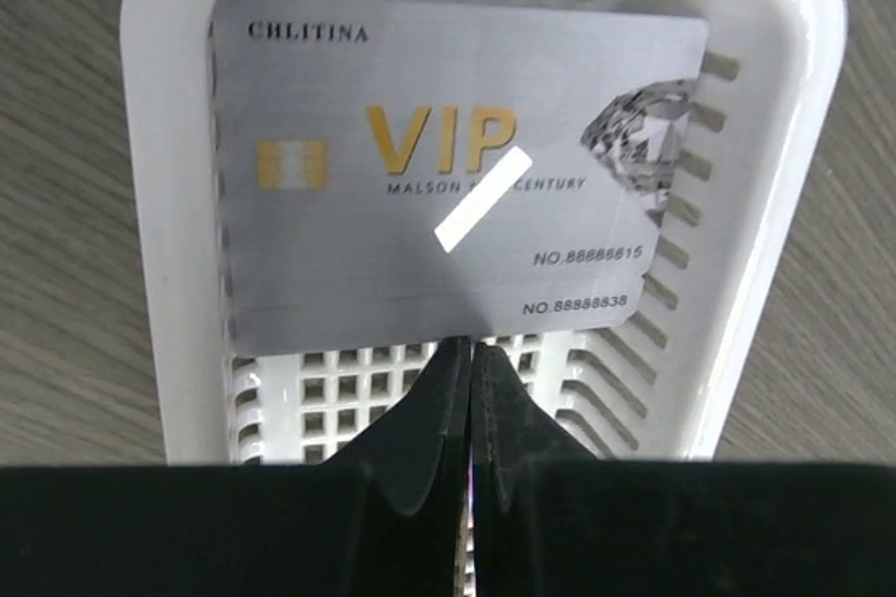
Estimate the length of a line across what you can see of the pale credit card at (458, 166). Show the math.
True size ~ 6.4 cm
Edge pixels: (458, 5), (458, 333)
Size in the image = 333 - 5 = 328 px
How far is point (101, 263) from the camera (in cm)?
13.0
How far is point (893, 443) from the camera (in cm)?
26.4
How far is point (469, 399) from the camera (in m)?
0.109
